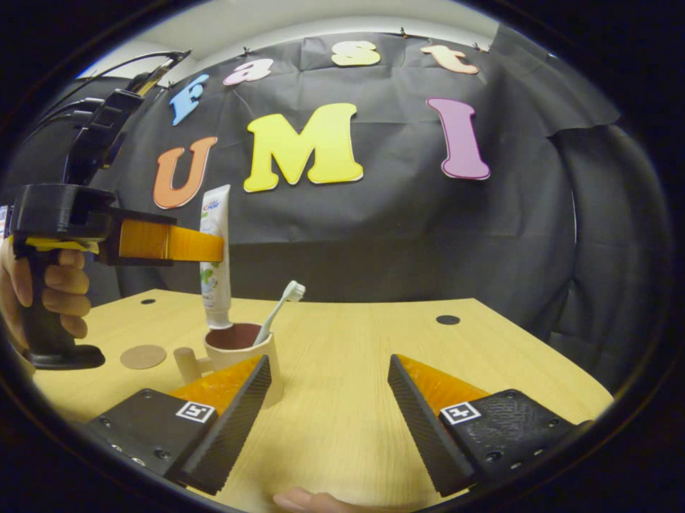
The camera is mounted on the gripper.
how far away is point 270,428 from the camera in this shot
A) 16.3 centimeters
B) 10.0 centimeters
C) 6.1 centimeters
A) 16.3 centimeters
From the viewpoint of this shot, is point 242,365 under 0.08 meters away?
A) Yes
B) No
B) No
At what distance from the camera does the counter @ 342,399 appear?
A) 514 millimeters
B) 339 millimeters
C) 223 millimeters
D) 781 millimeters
C) 223 millimeters
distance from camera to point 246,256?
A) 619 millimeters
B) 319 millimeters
A) 619 millimeters
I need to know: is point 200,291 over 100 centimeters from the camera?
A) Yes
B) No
B) No
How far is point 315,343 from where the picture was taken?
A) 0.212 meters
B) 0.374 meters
B) 0.374 meters
